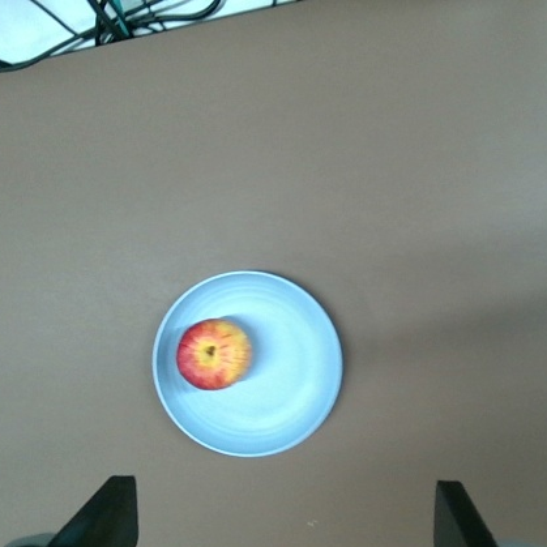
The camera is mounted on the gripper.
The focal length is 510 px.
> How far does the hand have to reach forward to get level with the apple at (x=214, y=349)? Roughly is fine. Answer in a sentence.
Ignoring sideways offset, the apple at (x=214, y=349) is ahead of the fingertips along the gripper's pointing direction by 0.33 meters.
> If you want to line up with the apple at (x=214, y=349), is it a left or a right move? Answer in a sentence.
The side of the gripper that the apple at (x=214, y=349) is on is the left.
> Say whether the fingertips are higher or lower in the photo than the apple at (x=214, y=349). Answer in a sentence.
In the photo, the fingertips appear lower than the apple at (x=214, y=349).
